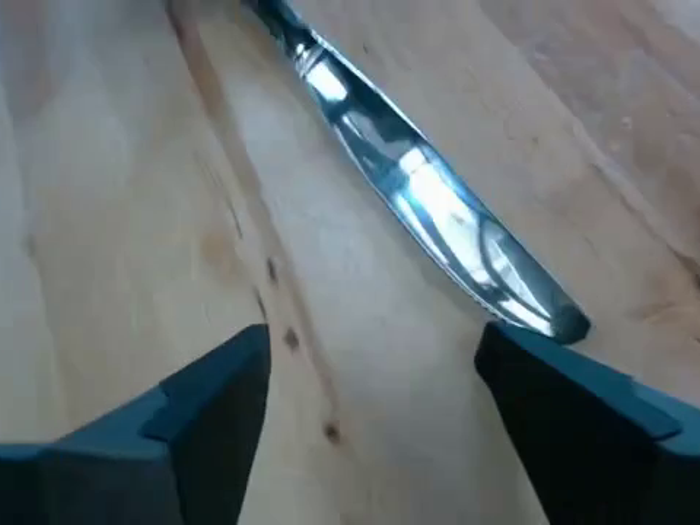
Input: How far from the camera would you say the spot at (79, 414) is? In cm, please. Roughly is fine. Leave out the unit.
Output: 14
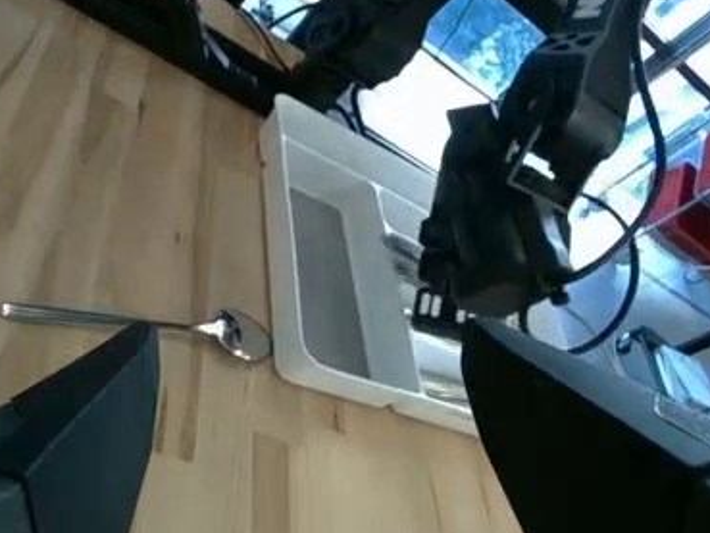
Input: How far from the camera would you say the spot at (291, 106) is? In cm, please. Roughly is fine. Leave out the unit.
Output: 61
